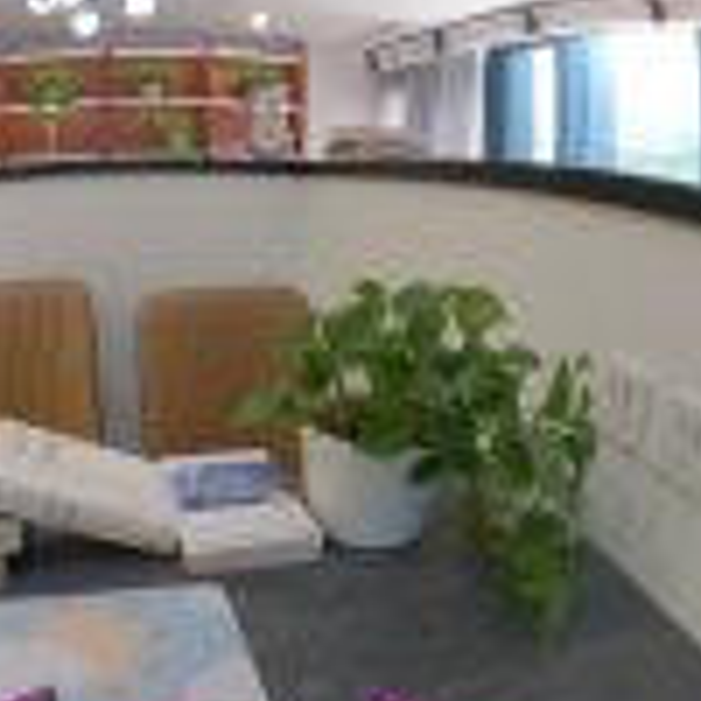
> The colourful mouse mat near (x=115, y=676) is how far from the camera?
About 40.6 cm.
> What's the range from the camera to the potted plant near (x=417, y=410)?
About 54.4 cm.
